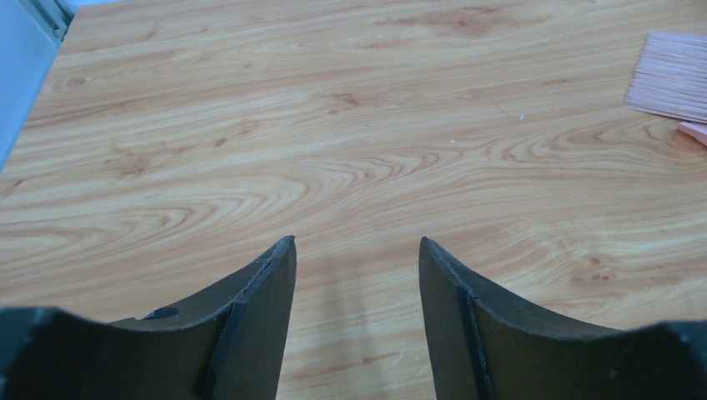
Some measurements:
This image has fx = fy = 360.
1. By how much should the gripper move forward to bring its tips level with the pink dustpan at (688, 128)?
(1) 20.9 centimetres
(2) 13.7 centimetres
2
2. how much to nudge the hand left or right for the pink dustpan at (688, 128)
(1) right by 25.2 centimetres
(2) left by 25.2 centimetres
1
